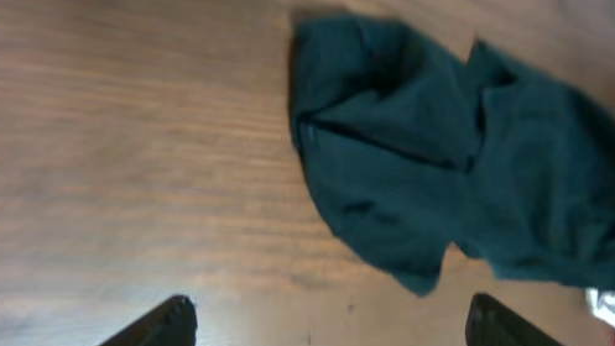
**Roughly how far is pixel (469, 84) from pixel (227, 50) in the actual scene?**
roughly 0.201 metres

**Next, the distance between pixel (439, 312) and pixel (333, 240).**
roughly 0.123 metres

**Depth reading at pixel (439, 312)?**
roughly 0.332 metres

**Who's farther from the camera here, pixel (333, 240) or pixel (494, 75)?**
pixel (494, 75)

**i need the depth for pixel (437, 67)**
roughly 0.280 metres

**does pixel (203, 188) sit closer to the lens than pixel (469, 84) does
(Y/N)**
Y

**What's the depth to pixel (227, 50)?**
roughly 0.254 metres

